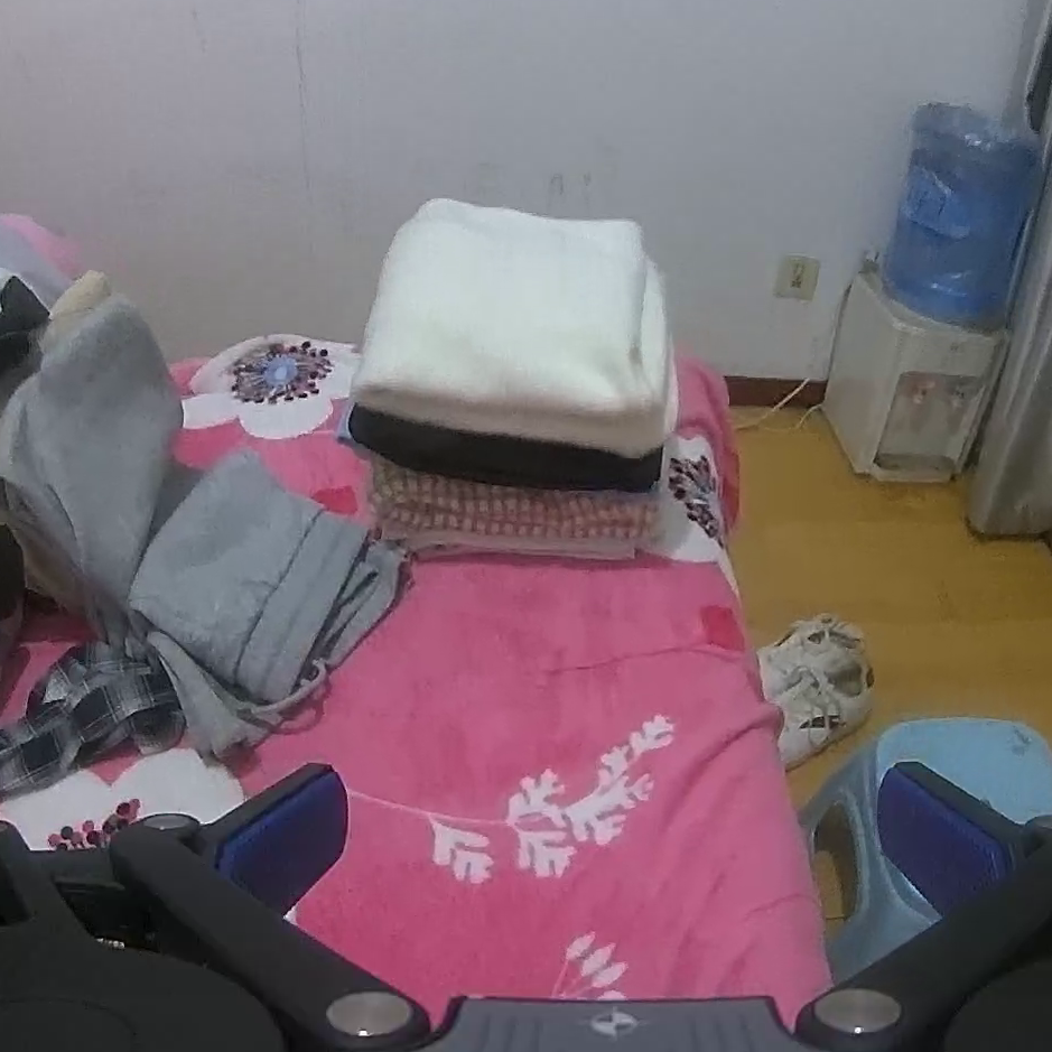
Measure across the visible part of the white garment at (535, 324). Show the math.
Actual size ≈ 22.7 cm
Edges: (375, 301), (670, 345)
Size in pixels = √((670 - 375)² + (345 - 301)²) = 298 px
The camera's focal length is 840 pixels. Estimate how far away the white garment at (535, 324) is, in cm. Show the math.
Distance = focal length · actual size / size in pixels = 840 · 22.7 / 298 = 64.0 cm
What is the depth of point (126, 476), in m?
0.56
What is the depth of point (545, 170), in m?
1.43
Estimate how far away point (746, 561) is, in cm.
148.7
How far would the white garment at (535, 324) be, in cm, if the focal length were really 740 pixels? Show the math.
Distance = focal length · actual size / size in pixels = 740 · 22.7 / 298 = 56.4 cm
